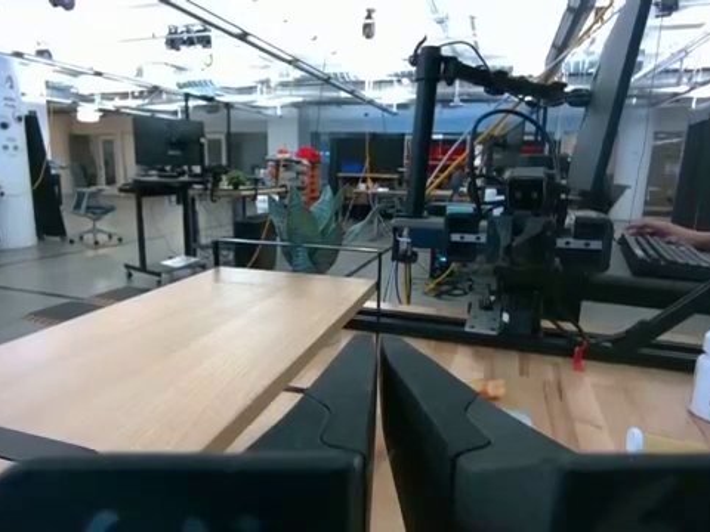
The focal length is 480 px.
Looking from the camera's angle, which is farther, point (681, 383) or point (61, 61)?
point (61, 61)

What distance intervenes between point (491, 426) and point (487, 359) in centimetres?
48.6

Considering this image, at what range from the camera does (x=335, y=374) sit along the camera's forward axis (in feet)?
0.269

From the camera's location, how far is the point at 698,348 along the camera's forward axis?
547mm

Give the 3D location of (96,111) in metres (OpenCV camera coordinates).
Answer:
(-2.229, -1.334, 4.029)

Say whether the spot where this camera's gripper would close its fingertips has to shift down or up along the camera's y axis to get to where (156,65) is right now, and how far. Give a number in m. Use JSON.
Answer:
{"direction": "up", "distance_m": 1.761}

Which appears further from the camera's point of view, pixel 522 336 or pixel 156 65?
pixel 156 65

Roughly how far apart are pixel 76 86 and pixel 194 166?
1447 mm

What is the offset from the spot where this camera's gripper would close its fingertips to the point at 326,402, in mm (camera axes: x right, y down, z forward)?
(-10, 0, -38)

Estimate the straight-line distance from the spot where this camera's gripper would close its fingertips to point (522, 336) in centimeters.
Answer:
50.2

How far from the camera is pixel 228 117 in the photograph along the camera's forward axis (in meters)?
4.183

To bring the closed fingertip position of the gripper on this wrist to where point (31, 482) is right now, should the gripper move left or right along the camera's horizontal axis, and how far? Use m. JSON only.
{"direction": "left", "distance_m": 0.029}

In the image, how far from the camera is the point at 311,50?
4100mm

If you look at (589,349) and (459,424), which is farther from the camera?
(589,349)

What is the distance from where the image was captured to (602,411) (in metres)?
0.433

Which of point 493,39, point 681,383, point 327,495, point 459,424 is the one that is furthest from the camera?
point 493,39

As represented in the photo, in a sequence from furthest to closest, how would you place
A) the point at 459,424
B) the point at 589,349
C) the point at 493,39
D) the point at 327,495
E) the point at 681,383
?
the point at 493,39
the point at 589,349
the point at 681,383
the point at 459,424
the point at 327,495

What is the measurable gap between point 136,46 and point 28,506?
15.651 feet

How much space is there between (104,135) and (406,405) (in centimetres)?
474.7

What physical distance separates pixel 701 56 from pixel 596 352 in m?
4.039

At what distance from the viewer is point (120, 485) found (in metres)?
0.034

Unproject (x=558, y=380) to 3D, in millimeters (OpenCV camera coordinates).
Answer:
(202, 114, 484)

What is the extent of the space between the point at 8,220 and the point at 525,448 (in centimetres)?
430.3

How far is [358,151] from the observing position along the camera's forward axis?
394.8 centimetres

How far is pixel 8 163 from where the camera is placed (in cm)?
339.0

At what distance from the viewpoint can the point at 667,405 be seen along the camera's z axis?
441 millimetres

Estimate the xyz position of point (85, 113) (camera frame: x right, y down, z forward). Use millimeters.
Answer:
(-2331, -1321, 4021)
